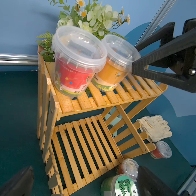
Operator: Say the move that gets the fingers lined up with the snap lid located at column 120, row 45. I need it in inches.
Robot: Right 2.2 in; up 3.5 in
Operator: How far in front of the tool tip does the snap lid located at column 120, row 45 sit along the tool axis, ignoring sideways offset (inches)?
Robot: Approx. 5.3 in
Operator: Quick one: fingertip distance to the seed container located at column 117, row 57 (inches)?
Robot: Approx. 5.2 in
